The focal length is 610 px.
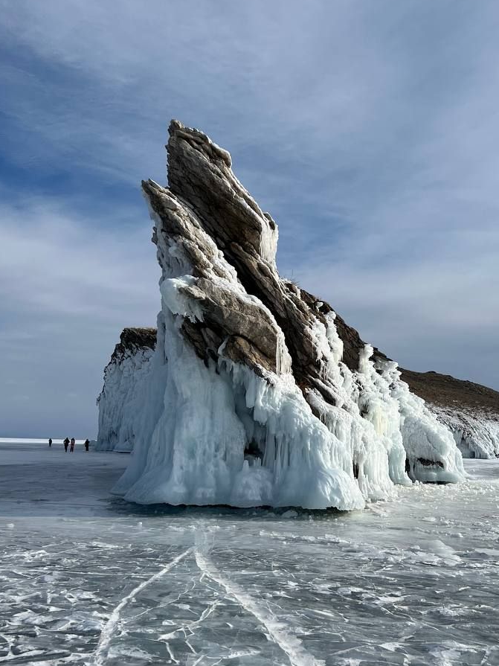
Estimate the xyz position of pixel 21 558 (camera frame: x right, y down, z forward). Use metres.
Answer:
(-3.93, 3.90, 10.71)

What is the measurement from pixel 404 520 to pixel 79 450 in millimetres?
58174

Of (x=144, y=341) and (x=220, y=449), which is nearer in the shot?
(x=220, y=449)

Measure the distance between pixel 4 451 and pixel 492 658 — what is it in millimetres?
60849

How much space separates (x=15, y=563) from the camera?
10.3 m

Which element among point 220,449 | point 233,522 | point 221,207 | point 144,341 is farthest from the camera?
point 144,341

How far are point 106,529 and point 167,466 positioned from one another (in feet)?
14.8

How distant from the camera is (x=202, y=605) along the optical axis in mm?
7888

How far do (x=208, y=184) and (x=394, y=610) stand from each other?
18.0 m

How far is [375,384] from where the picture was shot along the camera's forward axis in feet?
110

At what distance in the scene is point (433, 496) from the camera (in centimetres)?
2375

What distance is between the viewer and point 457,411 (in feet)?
247

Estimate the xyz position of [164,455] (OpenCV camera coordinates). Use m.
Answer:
(-2.61, 3.78, 18.95)

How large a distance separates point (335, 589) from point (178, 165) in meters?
18.3

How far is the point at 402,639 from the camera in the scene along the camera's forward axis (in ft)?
21.4

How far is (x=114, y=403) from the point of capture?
68548 mm

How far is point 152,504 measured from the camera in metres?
18.8

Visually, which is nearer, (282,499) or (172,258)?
(282,499)

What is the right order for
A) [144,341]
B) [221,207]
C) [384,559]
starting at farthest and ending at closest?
[144,341]
[221,207]
[384,559]

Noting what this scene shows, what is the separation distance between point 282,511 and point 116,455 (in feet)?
132

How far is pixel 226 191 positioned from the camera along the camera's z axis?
22693 mm

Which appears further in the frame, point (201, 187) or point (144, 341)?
point (144, 341)

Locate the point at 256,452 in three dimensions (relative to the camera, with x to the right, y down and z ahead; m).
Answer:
(0.22, 3.68, 18.69)
